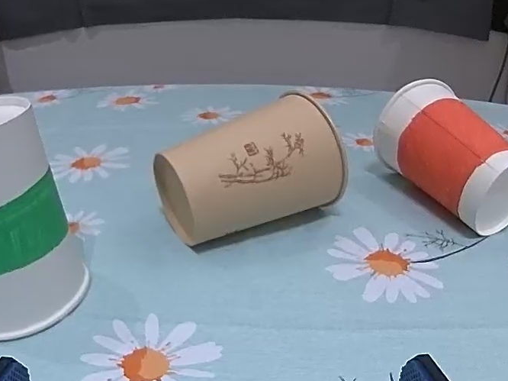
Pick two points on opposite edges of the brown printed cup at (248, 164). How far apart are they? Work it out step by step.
Physical span ≈ 5.7 cm
Edge pixels: (234, 118), (267, 223)
Span in the image = √((267 - 234)² + (223 - 118)²) = 110 px
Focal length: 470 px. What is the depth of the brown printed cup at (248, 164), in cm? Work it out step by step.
Depth = focal length · physical span / span in the image = 470 · 5.7 / 110 = 24.4 cm
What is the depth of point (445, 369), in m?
0.168
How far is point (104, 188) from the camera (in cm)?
30.8
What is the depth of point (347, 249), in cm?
24.2
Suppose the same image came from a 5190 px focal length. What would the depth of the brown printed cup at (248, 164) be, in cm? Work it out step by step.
Depth = focal length · physical span / span in the image = 5190 · 5.7 / 110 = 268.9 cm
